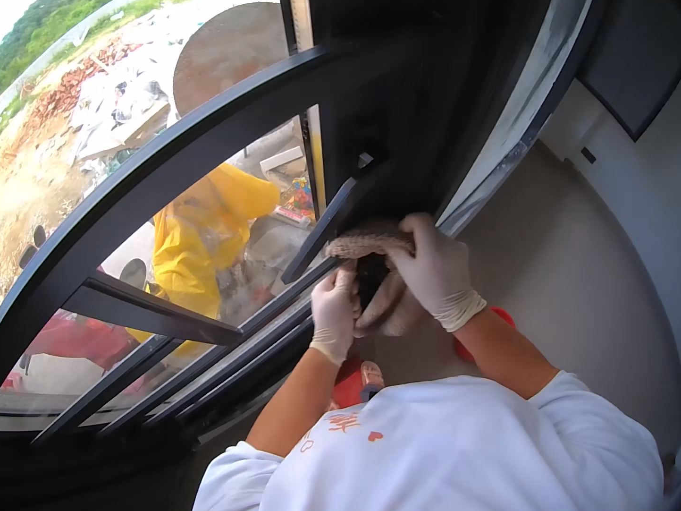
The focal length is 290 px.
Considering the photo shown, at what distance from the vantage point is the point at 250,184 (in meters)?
1.15

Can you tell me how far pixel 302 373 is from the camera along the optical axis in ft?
1.12

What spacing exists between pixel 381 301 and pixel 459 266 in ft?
0.64

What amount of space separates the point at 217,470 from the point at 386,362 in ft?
5.81

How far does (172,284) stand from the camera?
2.682 ft

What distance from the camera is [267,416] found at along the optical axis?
323mm

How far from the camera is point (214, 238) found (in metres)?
1.01

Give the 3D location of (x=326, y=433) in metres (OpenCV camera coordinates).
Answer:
(-0.009, 0.166, 0.234)

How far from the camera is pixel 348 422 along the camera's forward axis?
0.803 ft

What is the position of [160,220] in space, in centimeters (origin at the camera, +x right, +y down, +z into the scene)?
(-66.4, -13.0, 92.5)

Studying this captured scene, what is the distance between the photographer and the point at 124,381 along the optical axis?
0.18 m

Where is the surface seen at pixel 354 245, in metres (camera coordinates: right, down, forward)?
(0.016, -0.011, 0.330)

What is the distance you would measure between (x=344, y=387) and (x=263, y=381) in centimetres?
60.3

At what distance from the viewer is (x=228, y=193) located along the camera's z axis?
1.08m

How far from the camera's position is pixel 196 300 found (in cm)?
84.7
